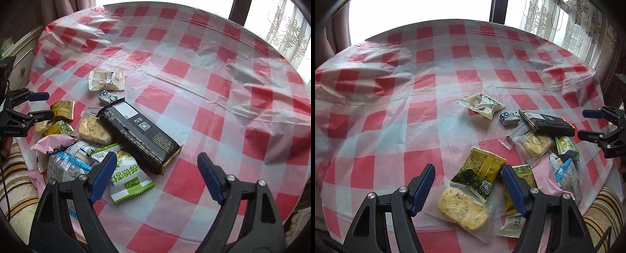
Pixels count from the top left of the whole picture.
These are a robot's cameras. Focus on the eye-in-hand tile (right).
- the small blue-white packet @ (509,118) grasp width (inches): 1.0
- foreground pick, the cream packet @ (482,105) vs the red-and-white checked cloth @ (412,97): cream packet
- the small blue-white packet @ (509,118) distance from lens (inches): 7.6
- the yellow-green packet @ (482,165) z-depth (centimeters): 13.4
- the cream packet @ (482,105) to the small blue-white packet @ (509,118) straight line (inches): 2.0
